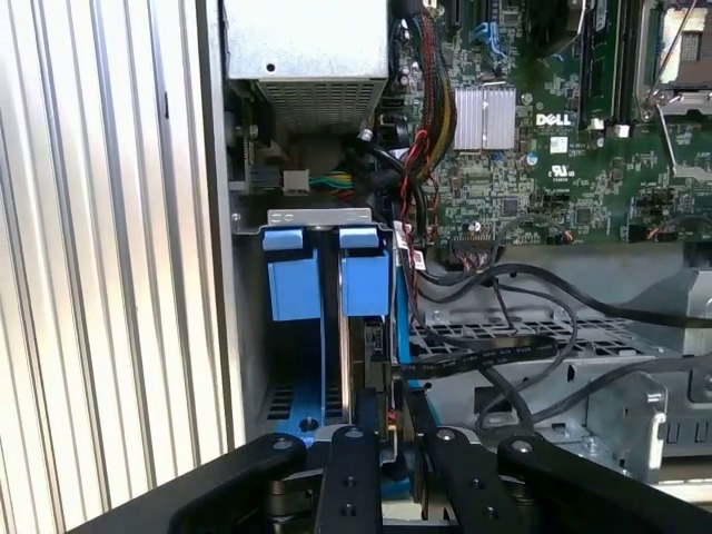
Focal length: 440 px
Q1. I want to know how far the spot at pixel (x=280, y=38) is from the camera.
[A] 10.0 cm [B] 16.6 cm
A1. B

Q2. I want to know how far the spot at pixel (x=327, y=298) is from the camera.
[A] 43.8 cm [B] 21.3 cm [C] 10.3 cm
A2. B

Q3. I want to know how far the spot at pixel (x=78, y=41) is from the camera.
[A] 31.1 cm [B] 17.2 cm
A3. A

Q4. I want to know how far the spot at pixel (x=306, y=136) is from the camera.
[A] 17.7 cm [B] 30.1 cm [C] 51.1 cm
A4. B

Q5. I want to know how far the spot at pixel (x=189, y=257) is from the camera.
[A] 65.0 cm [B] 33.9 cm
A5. B

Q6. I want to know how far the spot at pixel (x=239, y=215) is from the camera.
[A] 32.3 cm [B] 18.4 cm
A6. B

